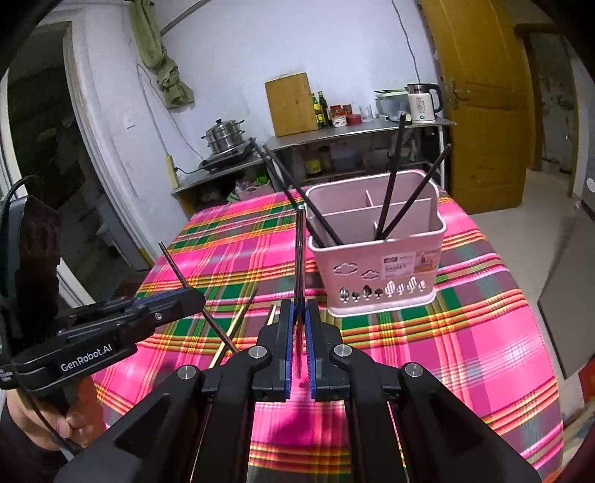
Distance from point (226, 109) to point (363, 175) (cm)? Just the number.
114
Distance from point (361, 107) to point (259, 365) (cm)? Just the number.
166
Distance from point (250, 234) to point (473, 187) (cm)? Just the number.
158
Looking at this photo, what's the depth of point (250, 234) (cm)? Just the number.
52
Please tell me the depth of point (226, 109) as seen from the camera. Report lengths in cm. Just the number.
145
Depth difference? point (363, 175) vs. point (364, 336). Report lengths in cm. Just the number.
124
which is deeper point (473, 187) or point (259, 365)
point (473, 187)
